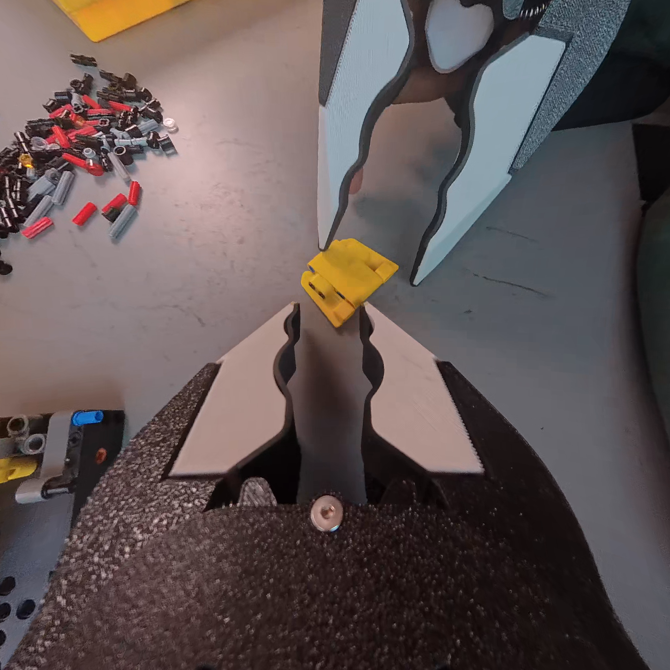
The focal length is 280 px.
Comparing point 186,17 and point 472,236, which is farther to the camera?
point 186,17

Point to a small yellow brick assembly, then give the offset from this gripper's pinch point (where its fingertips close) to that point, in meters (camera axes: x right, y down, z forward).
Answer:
(346,281), offset (0.006, -0.016, 0.005)

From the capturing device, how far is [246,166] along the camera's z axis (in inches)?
7.48

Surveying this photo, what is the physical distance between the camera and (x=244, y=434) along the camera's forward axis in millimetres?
71

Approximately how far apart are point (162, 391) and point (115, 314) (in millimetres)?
53

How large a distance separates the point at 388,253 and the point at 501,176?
7.0cm

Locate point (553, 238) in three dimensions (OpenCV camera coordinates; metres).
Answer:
(0.143, -0.063, 0.184)

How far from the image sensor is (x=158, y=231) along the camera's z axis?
174 millimetres

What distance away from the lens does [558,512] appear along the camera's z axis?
2.21 inches

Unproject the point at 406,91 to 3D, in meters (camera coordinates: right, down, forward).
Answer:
(0.039, -0.133, 0.153)

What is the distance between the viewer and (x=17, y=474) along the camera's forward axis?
0.352ft

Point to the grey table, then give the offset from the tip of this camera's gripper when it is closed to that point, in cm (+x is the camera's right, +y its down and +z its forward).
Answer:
(217, 290), offset (-6.9, -1.2, 1.2)

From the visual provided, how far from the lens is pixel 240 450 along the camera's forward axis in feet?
0.220

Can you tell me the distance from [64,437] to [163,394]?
42 mm

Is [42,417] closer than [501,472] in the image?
No

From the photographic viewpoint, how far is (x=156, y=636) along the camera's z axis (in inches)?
1.53

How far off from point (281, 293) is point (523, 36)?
14.4 centimetres

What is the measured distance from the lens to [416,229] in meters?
0.183

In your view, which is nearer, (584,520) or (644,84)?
(584,520)
